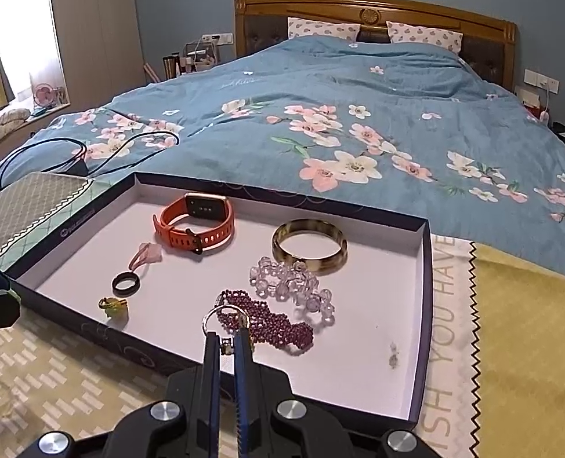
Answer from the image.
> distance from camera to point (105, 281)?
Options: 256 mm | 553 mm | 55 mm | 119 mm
256 mm
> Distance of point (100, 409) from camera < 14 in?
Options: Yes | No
Yes
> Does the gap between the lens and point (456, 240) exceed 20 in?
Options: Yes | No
No
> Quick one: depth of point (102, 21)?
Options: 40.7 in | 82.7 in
82.7 in
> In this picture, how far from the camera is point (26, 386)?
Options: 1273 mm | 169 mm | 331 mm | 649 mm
169 mm
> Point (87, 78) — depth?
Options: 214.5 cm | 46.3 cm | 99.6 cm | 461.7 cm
214.5 cm
